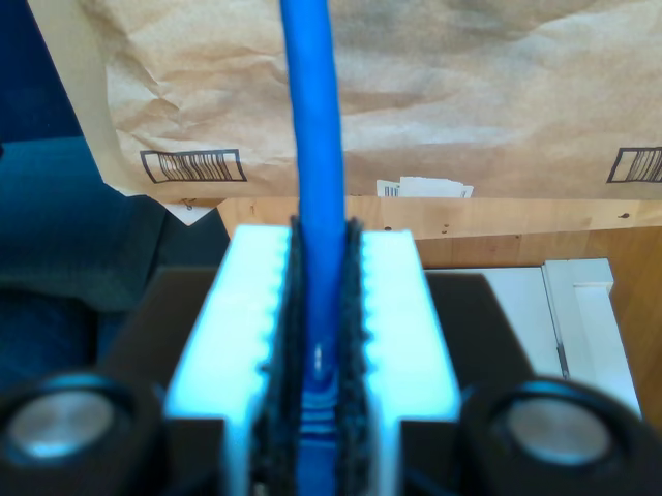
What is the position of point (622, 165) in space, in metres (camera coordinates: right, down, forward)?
(0.210, -0.059, 0.470)

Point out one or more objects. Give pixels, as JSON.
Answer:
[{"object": "cable", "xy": [316, 155]}]

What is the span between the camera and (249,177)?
50.0 centimetres

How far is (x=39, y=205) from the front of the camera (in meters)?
1.12

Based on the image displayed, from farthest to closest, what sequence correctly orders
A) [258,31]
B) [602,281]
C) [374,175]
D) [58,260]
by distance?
1. [602,281]
2. [58,260]
3. [374,175]
4. [258,31]

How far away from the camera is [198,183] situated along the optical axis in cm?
51.0

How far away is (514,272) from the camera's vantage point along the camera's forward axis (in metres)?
2.12

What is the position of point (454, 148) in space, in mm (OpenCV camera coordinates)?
(86, -72, 467)

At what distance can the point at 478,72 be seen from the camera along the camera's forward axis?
0.44 metres

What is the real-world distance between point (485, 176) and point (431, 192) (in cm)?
4.7

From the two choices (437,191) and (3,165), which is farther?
(3,165)

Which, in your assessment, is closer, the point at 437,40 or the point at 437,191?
the point at 437,40

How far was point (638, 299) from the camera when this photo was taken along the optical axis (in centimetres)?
214.8

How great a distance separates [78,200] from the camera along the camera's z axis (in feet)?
3.70

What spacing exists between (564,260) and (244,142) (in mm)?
1850

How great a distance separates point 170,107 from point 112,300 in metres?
0.73

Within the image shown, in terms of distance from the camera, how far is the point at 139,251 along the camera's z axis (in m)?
1.14

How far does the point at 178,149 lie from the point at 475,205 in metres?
0.32
